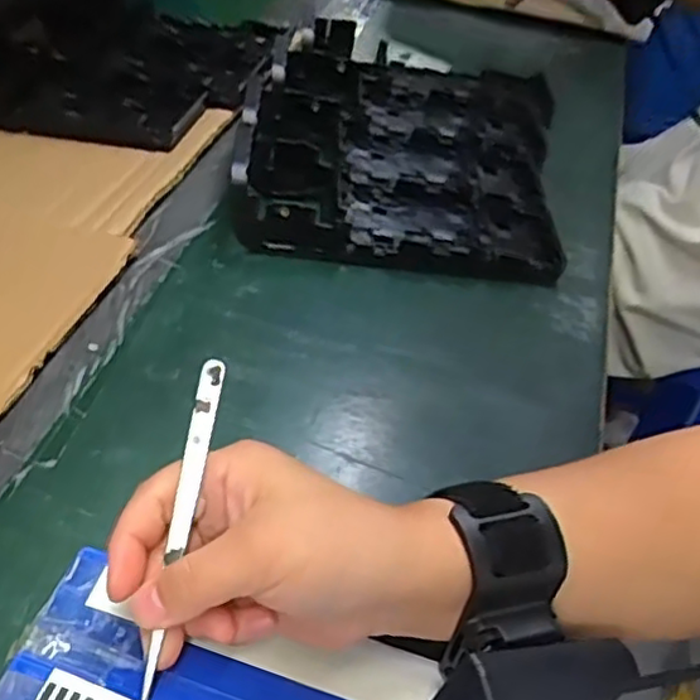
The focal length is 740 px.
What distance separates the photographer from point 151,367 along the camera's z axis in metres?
0.409

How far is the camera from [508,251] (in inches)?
21.61

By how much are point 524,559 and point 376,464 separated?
122mm

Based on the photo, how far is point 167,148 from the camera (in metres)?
0.583

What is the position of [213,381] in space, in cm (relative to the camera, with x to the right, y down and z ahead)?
(-5.1, 1.2, 27.5)

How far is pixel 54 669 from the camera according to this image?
9.73 inches

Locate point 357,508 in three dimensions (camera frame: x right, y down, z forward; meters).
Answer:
(0.002, 0.056, 0.261)

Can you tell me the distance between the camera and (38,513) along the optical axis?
315 mm

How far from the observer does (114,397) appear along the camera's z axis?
1.262 ft

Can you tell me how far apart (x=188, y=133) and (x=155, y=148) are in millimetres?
27

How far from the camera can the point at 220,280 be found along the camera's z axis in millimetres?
485

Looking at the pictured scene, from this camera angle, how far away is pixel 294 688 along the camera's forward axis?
0.881ft

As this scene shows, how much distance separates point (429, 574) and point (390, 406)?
17.2 centimetres

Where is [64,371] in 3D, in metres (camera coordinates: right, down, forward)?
(-0.154, 0.011, 0.389)

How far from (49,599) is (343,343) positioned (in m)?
0.236

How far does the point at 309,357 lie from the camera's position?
43.9 cm

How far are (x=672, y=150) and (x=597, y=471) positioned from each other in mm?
911
